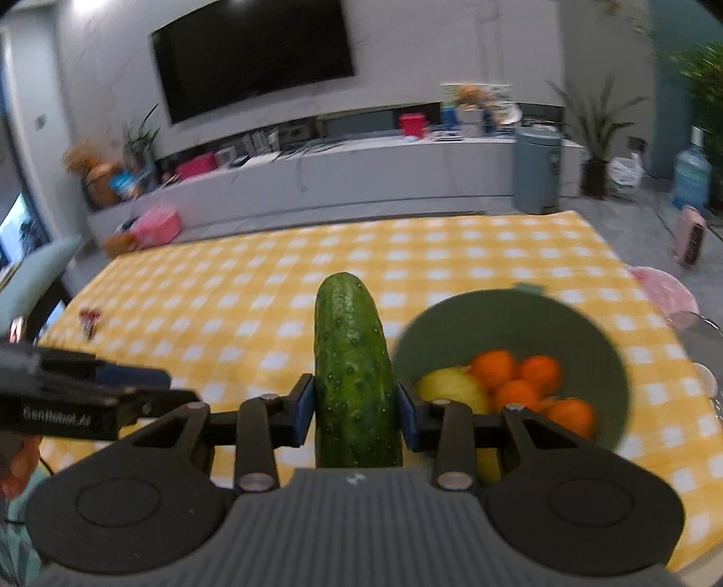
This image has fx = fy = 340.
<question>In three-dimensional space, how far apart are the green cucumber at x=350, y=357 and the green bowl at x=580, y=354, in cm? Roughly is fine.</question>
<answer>Somewhere around 25 cm.</answer>
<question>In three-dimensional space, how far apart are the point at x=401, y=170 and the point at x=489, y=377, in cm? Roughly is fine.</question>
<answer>Somewhere around 160 cm.</answer>
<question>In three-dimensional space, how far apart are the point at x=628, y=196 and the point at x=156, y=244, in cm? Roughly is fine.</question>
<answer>Somewhere around 303 cm.</answer>
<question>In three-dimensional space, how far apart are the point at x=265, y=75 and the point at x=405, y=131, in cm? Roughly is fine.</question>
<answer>Somewhere around 87 cm.</answer>
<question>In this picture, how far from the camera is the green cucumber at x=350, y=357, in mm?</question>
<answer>Around 129 mm.</answer>
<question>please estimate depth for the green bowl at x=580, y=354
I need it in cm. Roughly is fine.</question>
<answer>The camera is 26 cm from the green bowl at x=580, y=354.</answer>
